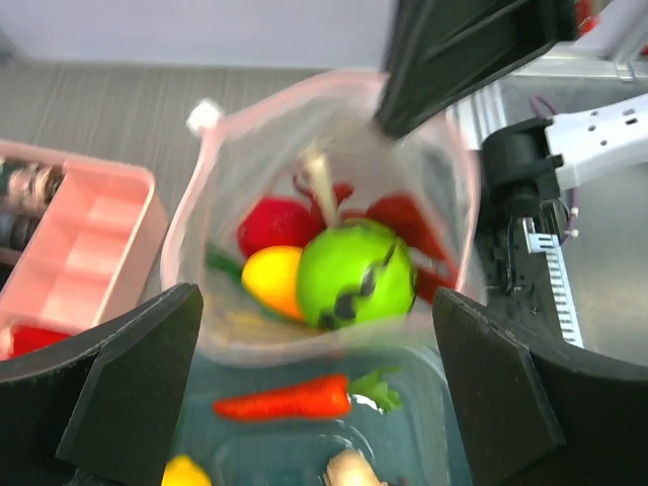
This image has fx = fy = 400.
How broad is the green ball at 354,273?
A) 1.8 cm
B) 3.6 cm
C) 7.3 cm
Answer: C
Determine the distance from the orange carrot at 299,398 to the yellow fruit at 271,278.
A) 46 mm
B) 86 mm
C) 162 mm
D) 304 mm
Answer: C
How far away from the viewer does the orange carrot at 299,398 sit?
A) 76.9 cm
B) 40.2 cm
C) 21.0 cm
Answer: B
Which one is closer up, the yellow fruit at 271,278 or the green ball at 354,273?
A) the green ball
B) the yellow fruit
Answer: A
